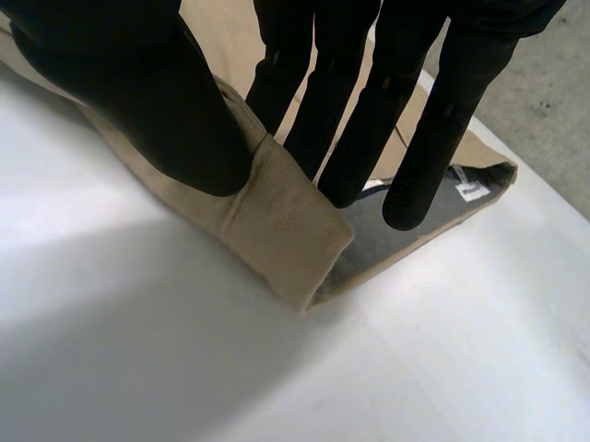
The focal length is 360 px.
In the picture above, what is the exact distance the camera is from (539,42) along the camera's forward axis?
0.539m

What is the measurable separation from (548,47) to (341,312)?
0.591 metres

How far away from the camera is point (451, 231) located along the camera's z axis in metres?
0.270

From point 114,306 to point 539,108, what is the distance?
0.649 m

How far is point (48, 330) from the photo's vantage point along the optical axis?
0.113 m

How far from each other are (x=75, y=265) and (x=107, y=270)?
11mm

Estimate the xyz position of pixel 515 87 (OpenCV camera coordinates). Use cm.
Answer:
(35.5, -20.7, 57.0)

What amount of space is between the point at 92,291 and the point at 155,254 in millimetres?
26

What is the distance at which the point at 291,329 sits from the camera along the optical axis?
6.00 inches

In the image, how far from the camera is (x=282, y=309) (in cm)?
15.6

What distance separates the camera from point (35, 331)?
0.112 metres

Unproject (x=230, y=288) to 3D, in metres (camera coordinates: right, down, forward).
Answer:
(-0.025, 0.029, 0.149)

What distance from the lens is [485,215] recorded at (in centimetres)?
32.4

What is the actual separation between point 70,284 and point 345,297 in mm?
117

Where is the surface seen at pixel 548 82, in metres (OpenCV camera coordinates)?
(0.387, -0.205, 0.542)

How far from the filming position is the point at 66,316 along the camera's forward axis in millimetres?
118

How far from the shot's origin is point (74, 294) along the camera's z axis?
0.400 feet
